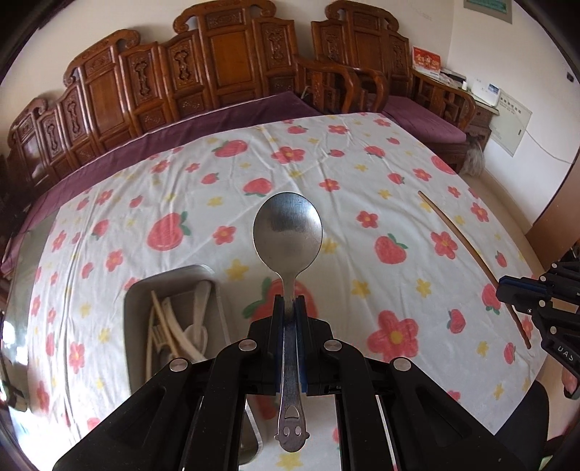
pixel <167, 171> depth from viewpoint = 16.9 in
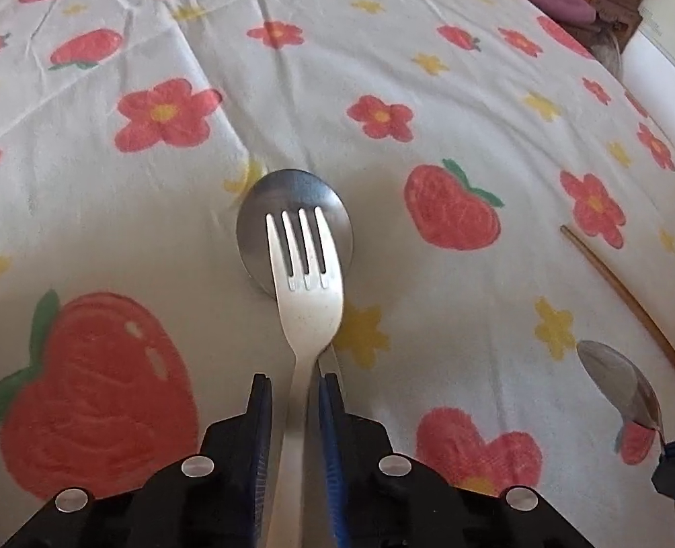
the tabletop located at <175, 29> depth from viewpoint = 8.5 in
